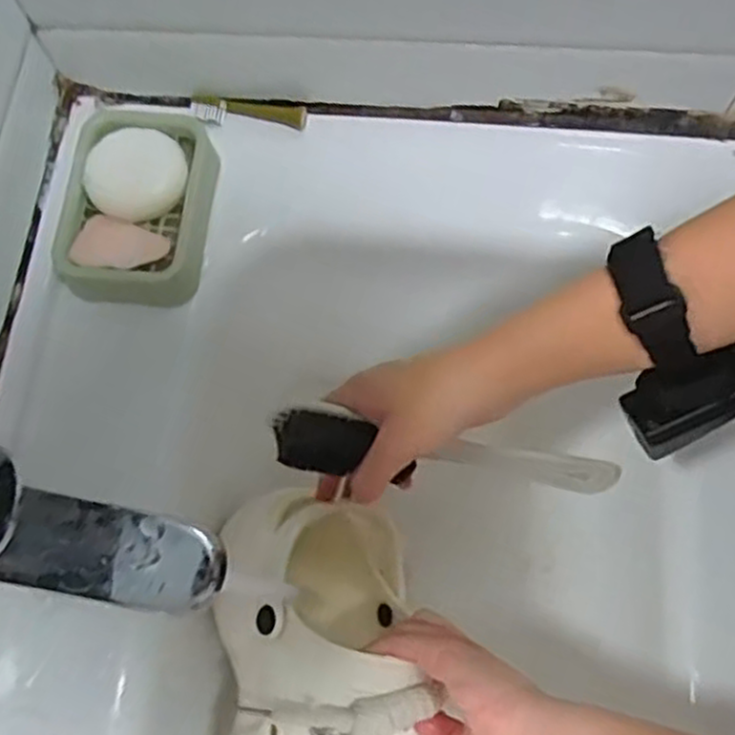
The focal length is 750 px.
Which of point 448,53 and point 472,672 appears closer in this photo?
point 472,672

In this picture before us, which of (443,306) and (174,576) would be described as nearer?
(174,576)

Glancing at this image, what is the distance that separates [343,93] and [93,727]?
42.6 cm

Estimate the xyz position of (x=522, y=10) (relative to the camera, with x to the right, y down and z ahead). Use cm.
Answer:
(9.3, -21.5, 45.4)

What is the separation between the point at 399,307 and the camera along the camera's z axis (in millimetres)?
518

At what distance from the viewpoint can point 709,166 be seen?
514 mm

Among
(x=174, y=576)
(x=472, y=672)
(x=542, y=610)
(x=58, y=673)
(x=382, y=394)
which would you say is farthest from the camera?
(x=542, y=610)

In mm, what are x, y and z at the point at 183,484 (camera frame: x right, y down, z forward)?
(-116, 74, 475)

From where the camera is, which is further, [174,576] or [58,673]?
[58,673]

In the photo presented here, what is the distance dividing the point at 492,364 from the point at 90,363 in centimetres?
25.8

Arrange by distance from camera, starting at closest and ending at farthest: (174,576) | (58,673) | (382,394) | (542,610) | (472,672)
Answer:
(174,576) < (472,672) < (382,394) < (58,673) < (542,610)

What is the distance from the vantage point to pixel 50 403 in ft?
1.51

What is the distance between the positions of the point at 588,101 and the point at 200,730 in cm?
47.6

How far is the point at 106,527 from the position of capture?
0.996 ft

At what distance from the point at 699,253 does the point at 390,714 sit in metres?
0.27

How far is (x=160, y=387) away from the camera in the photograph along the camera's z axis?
0.49 m

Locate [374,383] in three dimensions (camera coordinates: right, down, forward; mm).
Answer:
(4, 8, 403)

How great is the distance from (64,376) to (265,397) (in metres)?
0.13

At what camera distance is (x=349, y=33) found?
0.47 m

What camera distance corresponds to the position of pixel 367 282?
517 mm

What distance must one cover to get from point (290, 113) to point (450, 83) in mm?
110

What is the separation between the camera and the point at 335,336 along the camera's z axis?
1.684 ft

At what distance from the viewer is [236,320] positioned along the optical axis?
0.50 metres
